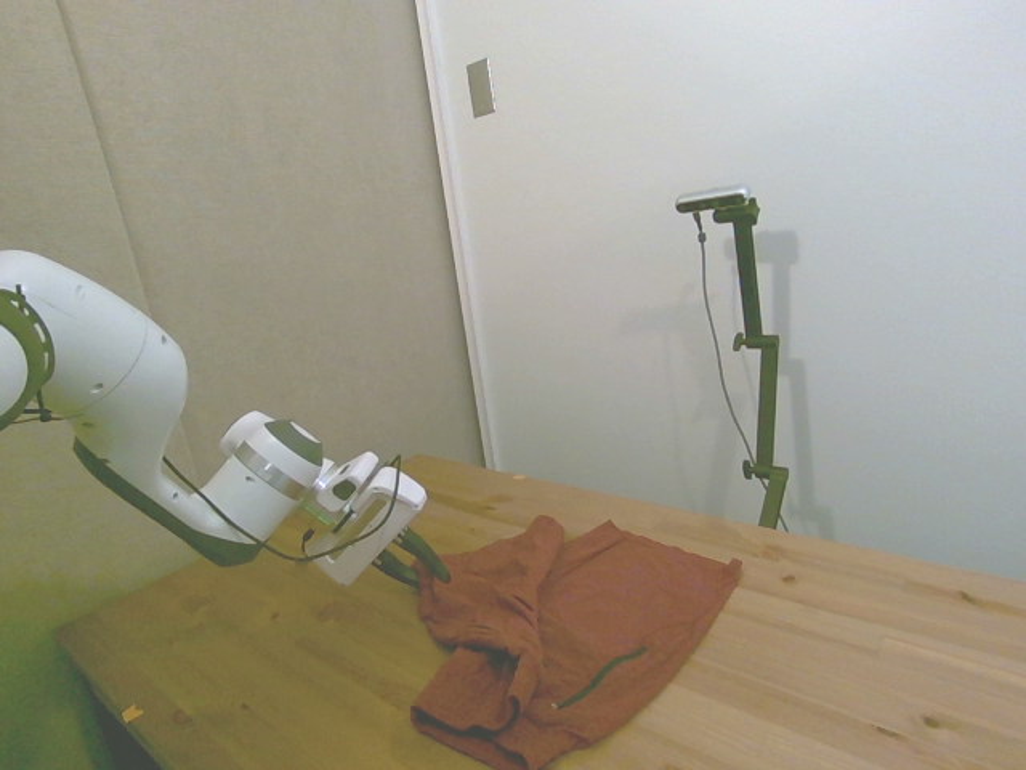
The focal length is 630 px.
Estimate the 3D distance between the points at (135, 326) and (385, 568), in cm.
48.0
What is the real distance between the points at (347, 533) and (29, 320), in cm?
50.1
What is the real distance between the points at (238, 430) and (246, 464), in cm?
9.1
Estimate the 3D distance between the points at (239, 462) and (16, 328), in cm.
34.3
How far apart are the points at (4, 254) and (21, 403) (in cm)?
14.3
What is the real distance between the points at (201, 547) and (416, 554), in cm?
27.5
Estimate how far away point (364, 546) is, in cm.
85.8
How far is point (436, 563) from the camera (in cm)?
86.8
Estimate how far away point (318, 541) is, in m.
0.870
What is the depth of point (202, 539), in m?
0.685
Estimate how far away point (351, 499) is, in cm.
82.2
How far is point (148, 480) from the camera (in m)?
0.605
